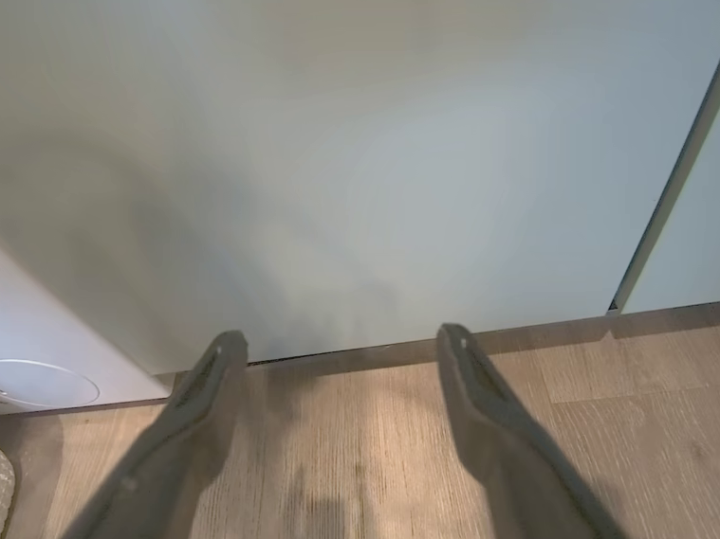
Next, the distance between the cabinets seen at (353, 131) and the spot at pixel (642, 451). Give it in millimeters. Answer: 384
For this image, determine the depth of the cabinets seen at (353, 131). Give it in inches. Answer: 9.3
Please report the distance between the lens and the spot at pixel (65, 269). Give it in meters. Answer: 0.297
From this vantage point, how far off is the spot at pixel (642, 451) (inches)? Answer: 16.0
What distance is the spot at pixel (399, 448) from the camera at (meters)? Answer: 0.433
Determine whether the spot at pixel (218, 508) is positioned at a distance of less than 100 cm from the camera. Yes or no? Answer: Yes.
